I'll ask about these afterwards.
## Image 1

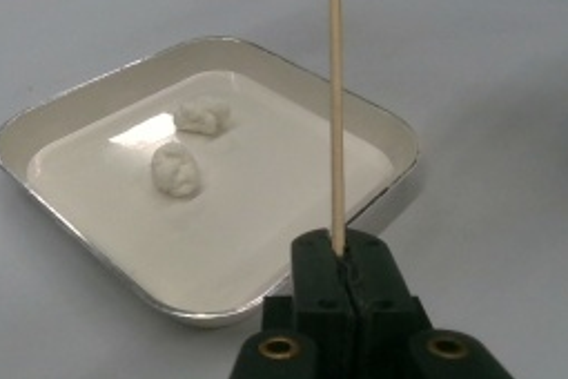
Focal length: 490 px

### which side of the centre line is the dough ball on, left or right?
left

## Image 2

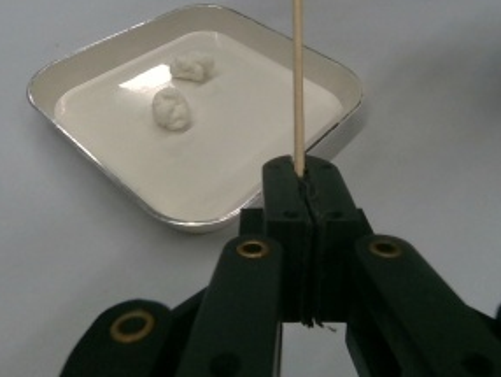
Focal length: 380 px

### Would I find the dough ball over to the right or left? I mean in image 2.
left

